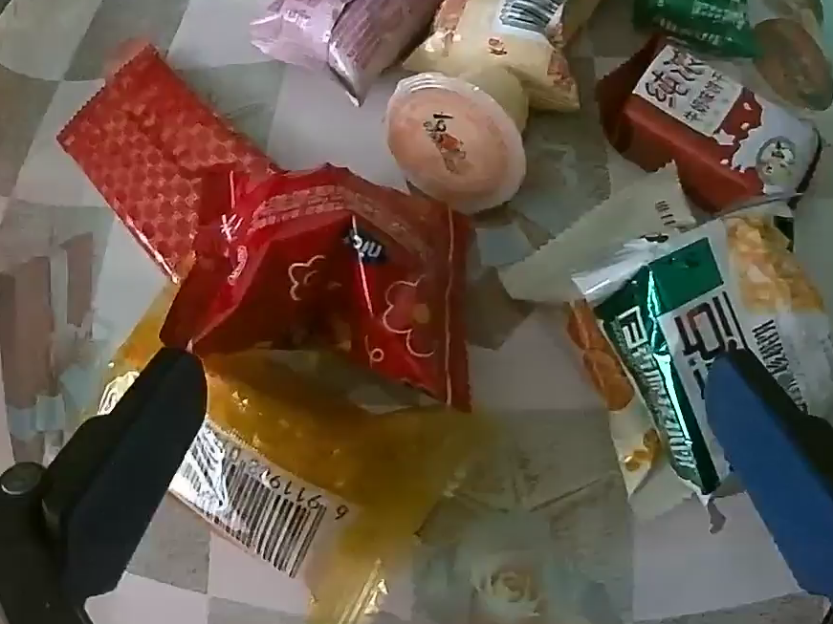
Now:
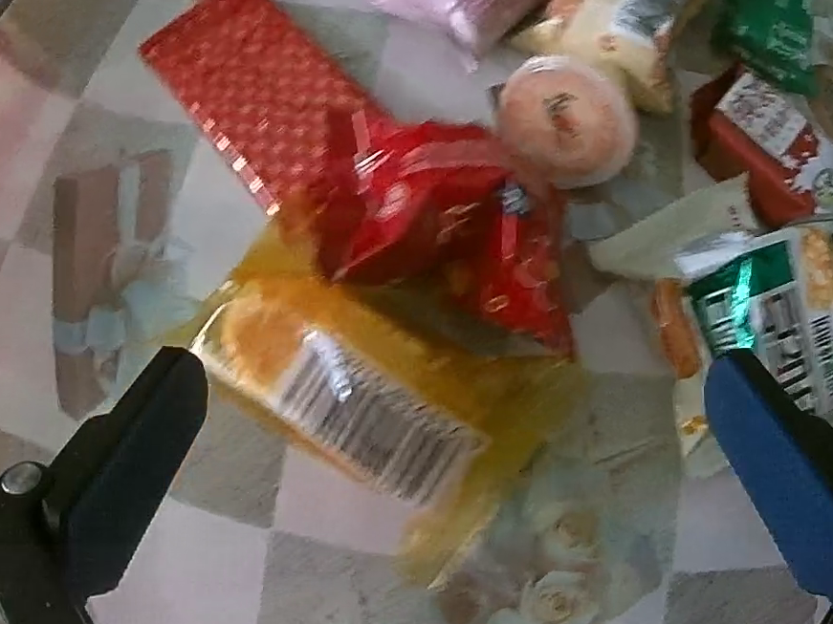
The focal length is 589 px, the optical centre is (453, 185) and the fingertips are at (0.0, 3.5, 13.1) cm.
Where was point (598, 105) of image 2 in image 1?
[478, 119]
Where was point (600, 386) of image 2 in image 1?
[524, 426]
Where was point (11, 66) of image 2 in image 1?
out of view
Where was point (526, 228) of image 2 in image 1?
[390, 271]
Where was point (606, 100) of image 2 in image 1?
[487, 112]
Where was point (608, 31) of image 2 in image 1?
[494, 32]
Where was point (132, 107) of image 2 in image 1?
[56, 196]
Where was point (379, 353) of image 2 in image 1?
[238, 423]
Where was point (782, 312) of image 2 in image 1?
[711, 324]
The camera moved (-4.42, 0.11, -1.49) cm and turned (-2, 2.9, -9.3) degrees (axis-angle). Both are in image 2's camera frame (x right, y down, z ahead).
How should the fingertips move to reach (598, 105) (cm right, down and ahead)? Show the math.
Match in image 1: (478, 119)
Lens distortion: small
Without the rotation = (478, 119) rotated by (2, -2.9, 9.3) degrees = (460, 101)
Shift in x = 460 - 598 = -138 px
Pixels from centre = 460 - 453 = 7 px
Depth = (focal length * move right - pixels from centre * move ahead) / shift = (589 * (-4.42) - 7 * (-1.49)) / (-138) = (-2603.38 - (-10.43)) / (-138) = -2592.95 / (-138) = 18.8 cm
Right of the camera = (x - centre x) * depth / focal length = (598 - 453) * 18.8 / 589 = 4.6 cm
Down from the camera = (y - centre y) * depth / focal length = (105 - 185) * 18.8 / 589 = -2.6 cm
From the fingertips = (right, down, depth) - fingertips = (4.6, -2.6, 18.8) - (0.0, 3.5, 13.1) = (4.6, -6.1, 5.7) cm
Between the fingers? no
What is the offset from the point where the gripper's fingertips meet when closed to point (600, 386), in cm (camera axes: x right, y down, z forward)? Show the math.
Match in image 1: (524, 426)
Lens distortion: small
Without the rotation = (524, 426) rotated by (2, -2.9, 9.3) degrees = (456, 407)
Shift in x = 456 - 600 = -144 px
Pixels from centre = 456 - 453 = 3 px
Depth = (focal length * move right - pixels from centre * move ahead) / shift = (589 * (-4.42) - 3 * (-1.49)) / (-144) = (-2603.38 - (-4.47)) / (-144) = -2598.91 / (-144) = 18.0 cm
Right of the camera: about 4.8 cm
Down from the camera: about 6.6 cm
From the fingertips = (right, down, depth) - fingertips = (4.8, 6.6, 18.0) - (0.0, 3.5, 13.1) = (4.8, 3.1, 4.9) cm
Between the fingers? no
